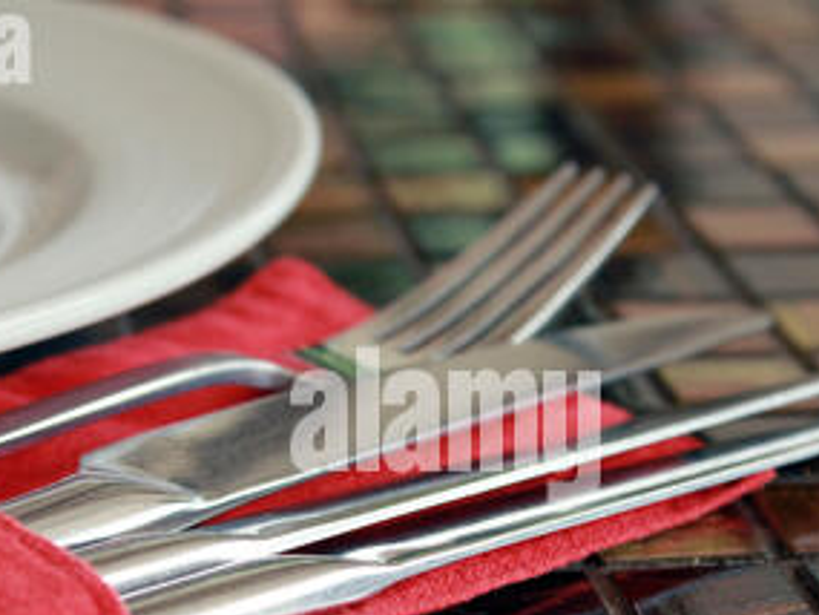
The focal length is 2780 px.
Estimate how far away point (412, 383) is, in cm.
41.7
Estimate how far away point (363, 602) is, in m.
0.37
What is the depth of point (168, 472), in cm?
37.8
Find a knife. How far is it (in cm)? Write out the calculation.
Pixel: (268, 429)
Edges: (4, 510), (768, 320)
Apparent size = √((768 − 4)² + (510 − 320)²) = 787 px
Actual size ≈ 10.8 cm
Distance = focal length × actual size ÷ apparent size = 2780 × 10.8 ÷ 787 = 38.1 cm
